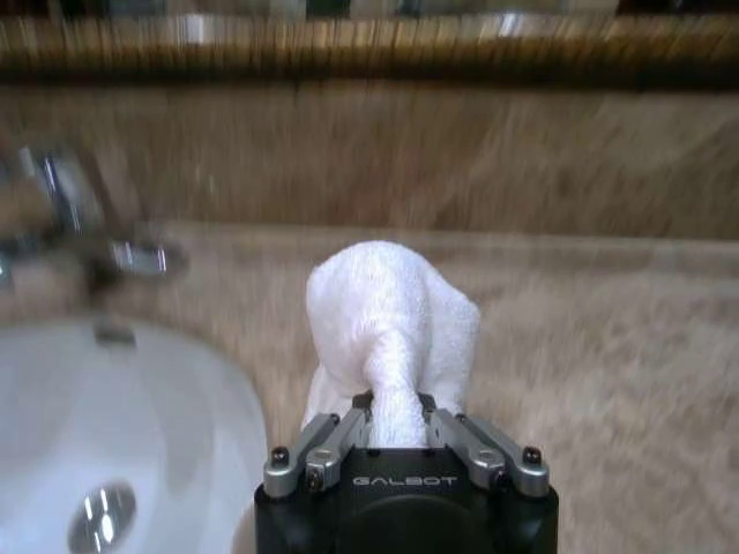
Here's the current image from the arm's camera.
**Question:** Who's farther from the camera here, the surface at (31,368) or the white towel at (393,317)?
**Answer:** the surface at (31,368)

**Question:** Figure out whether the surface at (342,283) or the surface at (82,268) is nearer the camera.
**Answer:** the surface at (342,283)

**Question:** How far off is the surface at (341,281) from whoever took this picture (centimetres)?
**Answer:** 21.5 centimetres

**Question:** Looking at this photo, what's the depth of the surface at (465,331) (centimetres)?
**Answer:** 22.3 centimetres

**Question:** the depth at the surface at (60,514) (centimetres)?
**Answer:** 24.4 centimetres

**Question:** Estimate how far from the lens the surface at (425,294) is. I need it in centimetres.
**Answer:** 21.5 centimetres

**Question:** What's the length of the vector from the surface at (341,281) to the white towel at (393,317) (centimetres)?
**Answer:** 3.7 centimetres

